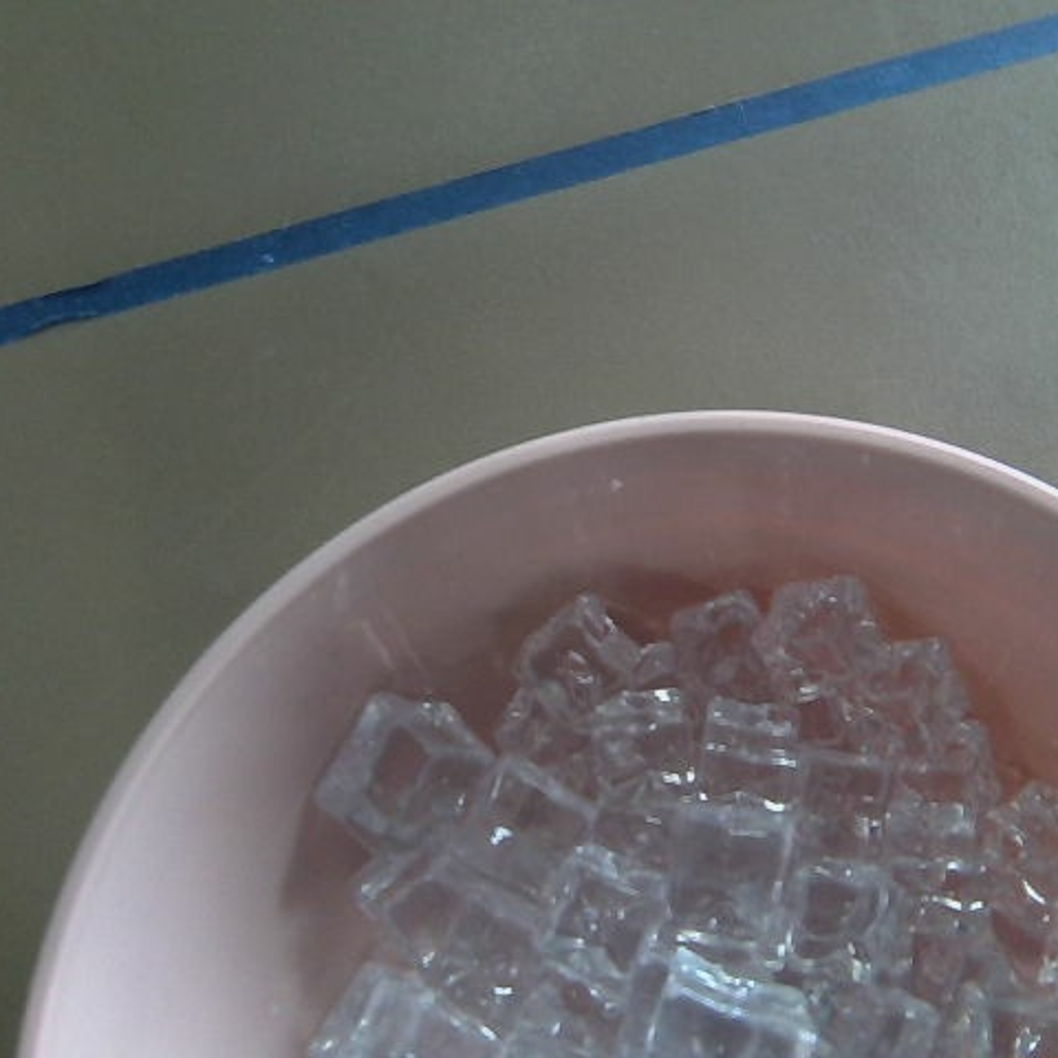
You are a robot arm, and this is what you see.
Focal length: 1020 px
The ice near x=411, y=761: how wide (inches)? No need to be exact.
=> I'd put it at 1 in.
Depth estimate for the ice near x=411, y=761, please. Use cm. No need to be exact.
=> I'd say 20 cm.
